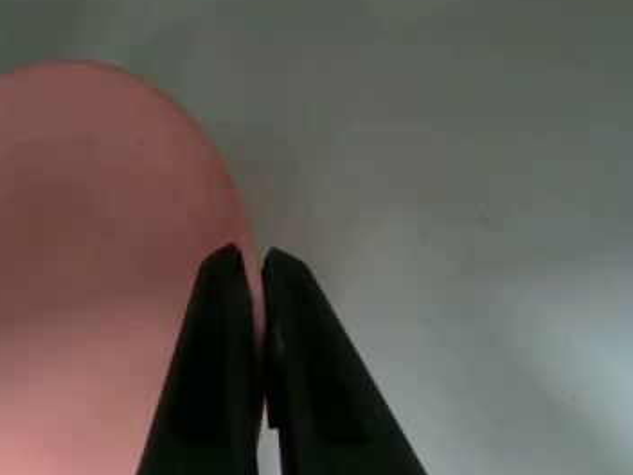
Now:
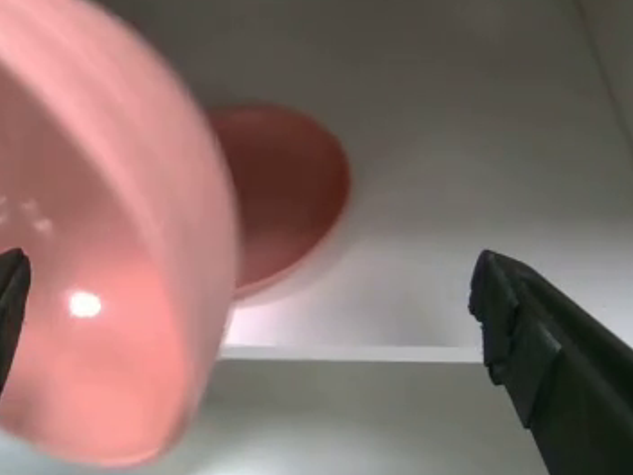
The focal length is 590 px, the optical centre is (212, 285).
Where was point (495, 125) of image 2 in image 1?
[580, 40]
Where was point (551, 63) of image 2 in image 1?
out of view
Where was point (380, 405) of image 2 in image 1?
out of view
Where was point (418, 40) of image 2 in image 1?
out of view
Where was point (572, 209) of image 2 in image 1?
out of view
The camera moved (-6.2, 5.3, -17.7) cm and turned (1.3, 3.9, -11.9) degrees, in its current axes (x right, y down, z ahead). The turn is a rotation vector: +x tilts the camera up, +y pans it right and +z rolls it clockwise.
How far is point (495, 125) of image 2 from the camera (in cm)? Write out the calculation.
Same point in image 1: (580, 40)
Lens distortion: small
With the camera's turn undone = (580, 40) rotated by (-1.3, -3.9, 11.9) degrees = (563, 138)
Parallax in x = 563 - 495 = 68 px
Pixels from centre = 563 - 212 = 351 px
Depth = (focal length * move right - pixels from centre * move ahead) / parallax = (590 * (-6.2) - 351 * (-17.7)) / 68 = (-3658 - (-6212.7)) / 68 = 2554.7 / 68 = 37.6 cm
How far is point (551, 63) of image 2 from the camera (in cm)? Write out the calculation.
Same point in image 1: out of view, so can't triangulate
Estimated depth ~ 39.2 cm
